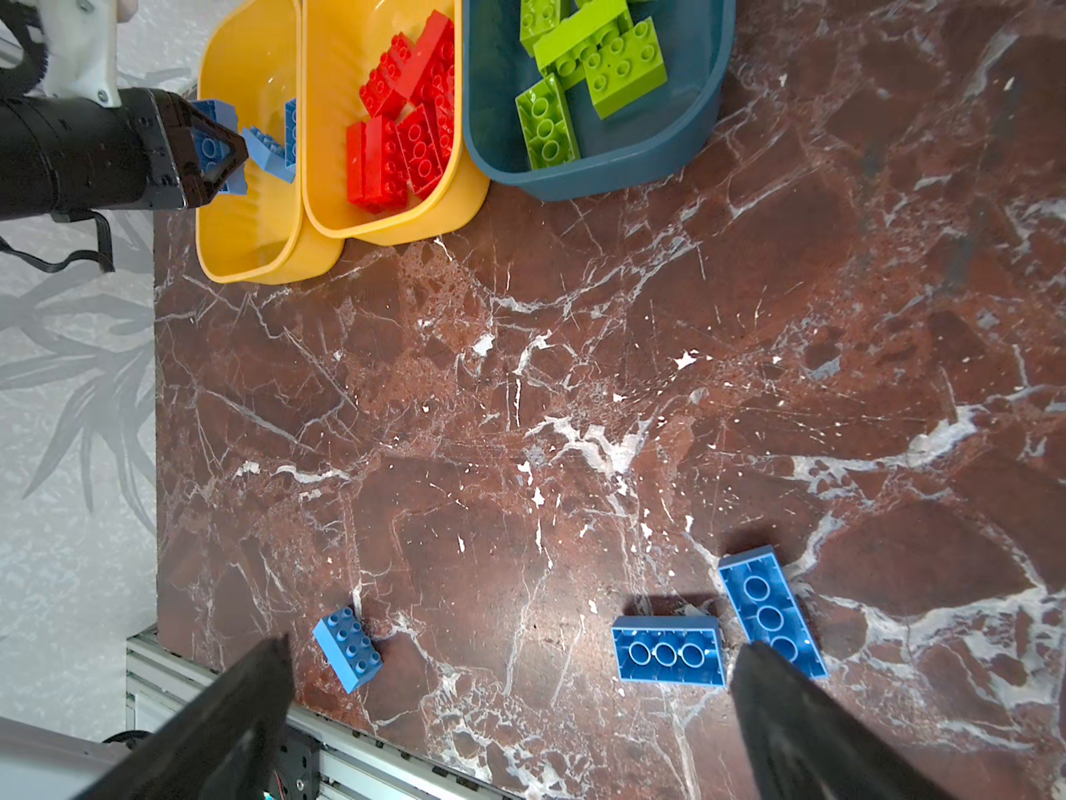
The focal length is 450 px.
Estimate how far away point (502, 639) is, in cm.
36.2
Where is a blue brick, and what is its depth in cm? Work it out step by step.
Position in the image: (351, 654)
Edge pixels: (328, 615), (367, 681)
Apparent size = √((367 - 328)² + (681 - 615)²) = 77 px
Real size ≈ 6.6 cm
Depth = focal length · real size / apparent size = 450 · 6.6 / 77 = 38.6 cm
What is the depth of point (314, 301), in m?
0.474
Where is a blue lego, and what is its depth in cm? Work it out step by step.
Position in the image: (769, 612)
Edge pixels: (744, 631), (798, 606)
Apparent size = √((798 - 744)² + (631 - 606)²) = 60 px
Real size ≈ 3.3 cm
Depth = focal length · real size / apparent size = 450 · 3.3 / 60 = 24.8 cm
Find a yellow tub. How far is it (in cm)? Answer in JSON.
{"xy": [346, 29], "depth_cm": 41.5}
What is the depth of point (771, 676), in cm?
8.0
